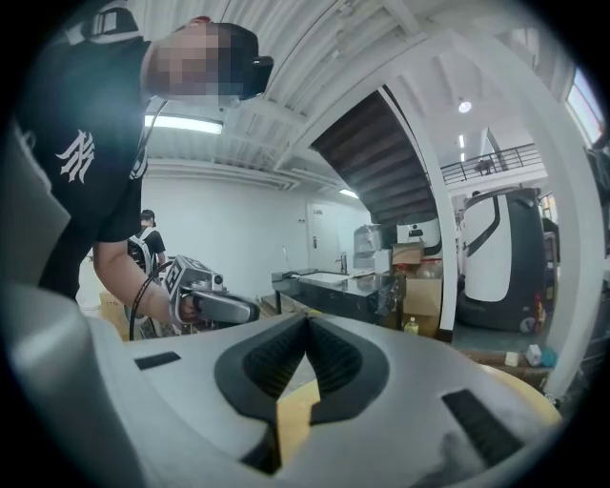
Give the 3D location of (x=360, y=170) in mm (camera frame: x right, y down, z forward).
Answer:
(963, -1167, 2145)

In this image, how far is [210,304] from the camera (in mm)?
179

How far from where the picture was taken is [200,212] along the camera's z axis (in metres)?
2.381

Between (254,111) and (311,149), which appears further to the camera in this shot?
(311,149)

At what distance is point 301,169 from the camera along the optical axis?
109.23 inches

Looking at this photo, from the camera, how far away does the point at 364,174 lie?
2.183m

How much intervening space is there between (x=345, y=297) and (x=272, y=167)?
9.479 ft

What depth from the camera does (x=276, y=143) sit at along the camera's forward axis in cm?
215.7

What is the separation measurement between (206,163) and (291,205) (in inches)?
78.66

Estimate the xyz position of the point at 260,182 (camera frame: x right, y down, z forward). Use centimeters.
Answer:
(-85.1, -122.2, 283.5)

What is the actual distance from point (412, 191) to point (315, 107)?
1.930 metres

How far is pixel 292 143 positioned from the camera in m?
1.914

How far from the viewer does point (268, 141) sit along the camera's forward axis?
6.834 feet

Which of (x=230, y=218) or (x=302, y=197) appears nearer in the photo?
(x=230, y=218)

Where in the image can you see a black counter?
[328,285]

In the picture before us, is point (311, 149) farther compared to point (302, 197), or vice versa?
point (302, 197)

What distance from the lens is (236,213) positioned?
273.6 centimetres

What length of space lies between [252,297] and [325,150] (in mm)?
2926
